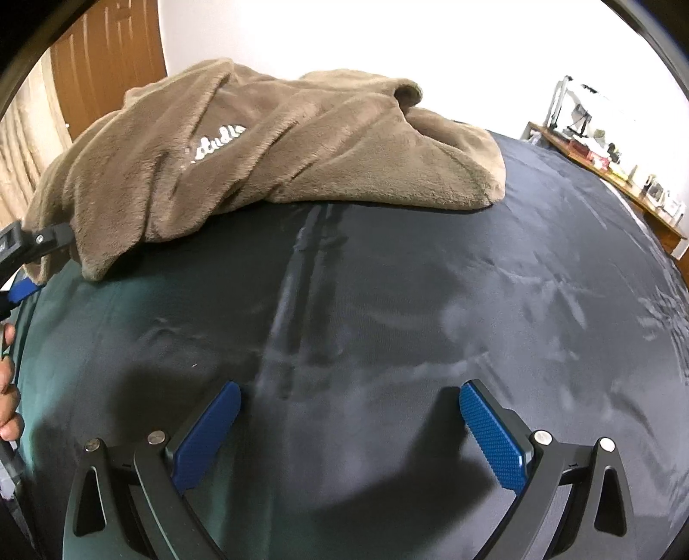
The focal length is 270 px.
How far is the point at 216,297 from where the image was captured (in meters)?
0.141

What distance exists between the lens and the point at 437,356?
121 millimetres

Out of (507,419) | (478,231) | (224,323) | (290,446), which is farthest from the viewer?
(478,231)

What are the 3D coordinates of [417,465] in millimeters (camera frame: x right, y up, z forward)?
(29, -68, 95)

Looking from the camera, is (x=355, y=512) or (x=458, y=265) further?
(x=458, y=265)

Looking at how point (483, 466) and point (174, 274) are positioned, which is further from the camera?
point (174, 274)

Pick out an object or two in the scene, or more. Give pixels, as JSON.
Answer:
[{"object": "wooden shelf", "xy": [625, 190]}, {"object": "garment", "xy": [259, 142]}]

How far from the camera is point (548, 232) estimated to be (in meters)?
0.187

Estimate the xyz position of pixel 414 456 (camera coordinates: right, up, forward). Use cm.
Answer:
(2.8, -6.5, 9.7)

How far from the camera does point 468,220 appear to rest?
0.598 ft

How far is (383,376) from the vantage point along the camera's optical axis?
0.115 meters

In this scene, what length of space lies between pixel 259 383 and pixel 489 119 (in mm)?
1743

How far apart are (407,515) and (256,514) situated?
0.063m

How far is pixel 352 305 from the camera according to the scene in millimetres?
134

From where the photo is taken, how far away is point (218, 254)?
16.1 cm

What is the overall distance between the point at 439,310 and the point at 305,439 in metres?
0.090

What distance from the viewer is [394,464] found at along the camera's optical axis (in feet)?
0.313

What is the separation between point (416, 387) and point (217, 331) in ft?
0.339
